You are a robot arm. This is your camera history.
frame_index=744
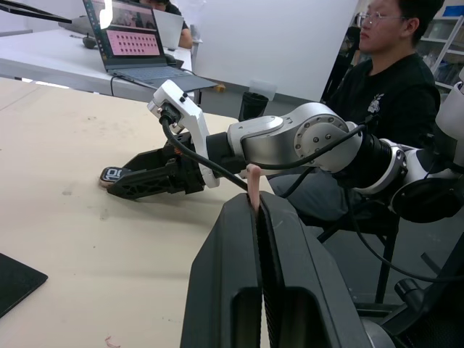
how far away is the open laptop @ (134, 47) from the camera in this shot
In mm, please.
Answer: 971 mm.
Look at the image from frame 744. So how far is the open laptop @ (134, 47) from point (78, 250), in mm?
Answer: 911 mm.
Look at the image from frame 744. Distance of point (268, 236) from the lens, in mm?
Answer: 71 mm.
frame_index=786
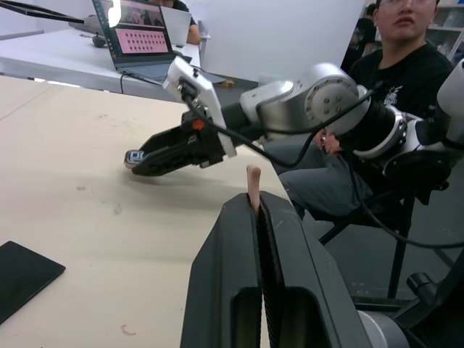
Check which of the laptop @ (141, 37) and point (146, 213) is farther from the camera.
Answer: The laptop @ (141, 37).
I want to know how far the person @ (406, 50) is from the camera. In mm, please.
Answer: 923 mm.
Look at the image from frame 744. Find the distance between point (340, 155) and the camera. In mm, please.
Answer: 301 mm.
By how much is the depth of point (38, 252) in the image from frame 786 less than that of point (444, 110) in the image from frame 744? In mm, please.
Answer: 43 mm.
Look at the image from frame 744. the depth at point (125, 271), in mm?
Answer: 227 mm.
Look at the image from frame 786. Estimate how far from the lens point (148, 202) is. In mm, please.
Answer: 305 mm.
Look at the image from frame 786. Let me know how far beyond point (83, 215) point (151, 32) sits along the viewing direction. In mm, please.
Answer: 762 mm.
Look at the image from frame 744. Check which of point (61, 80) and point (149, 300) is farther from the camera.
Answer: Point (61, 80).
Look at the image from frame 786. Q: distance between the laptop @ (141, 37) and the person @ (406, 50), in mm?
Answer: 892 mm.
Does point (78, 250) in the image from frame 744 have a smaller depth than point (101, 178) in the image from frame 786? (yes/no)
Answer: Yes.
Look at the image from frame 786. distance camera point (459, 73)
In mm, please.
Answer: 266 mm.
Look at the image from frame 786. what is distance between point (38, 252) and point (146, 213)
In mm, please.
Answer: 96 mm.
